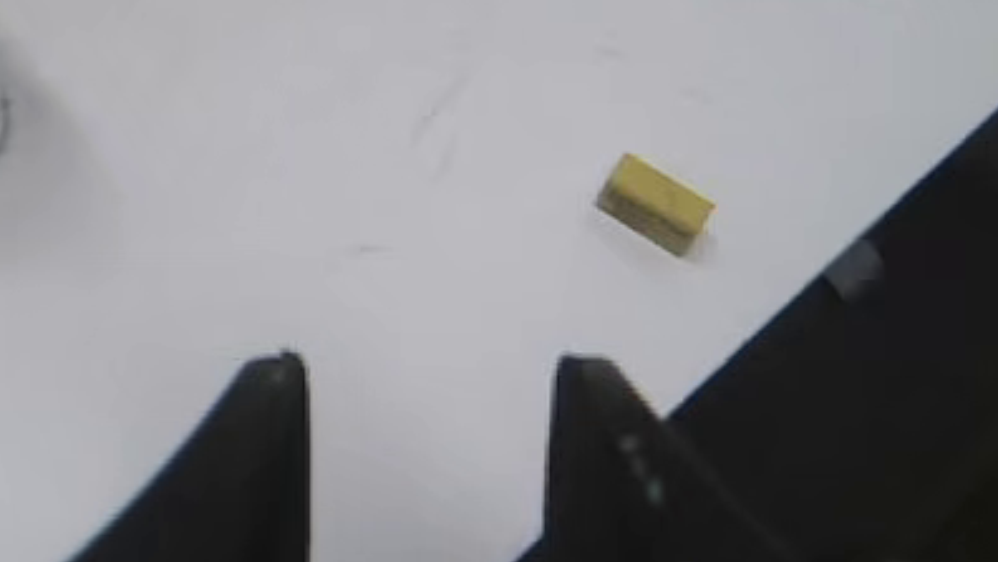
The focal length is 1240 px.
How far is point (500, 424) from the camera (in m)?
0.35
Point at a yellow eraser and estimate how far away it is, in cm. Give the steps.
Pixel: (638, 195)
Edge pixels: (610, 178), (699, 232)
Size in the image = sqrt((699 - 610)**2 + (232 - 178)**2) = 104 px
Actual size ~ 2.9 cm
Distance = focal length * actual size / size in the image = 1240 * 2.9 / 104 = 34.6 cm
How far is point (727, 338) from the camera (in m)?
0.36
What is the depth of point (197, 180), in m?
0.38
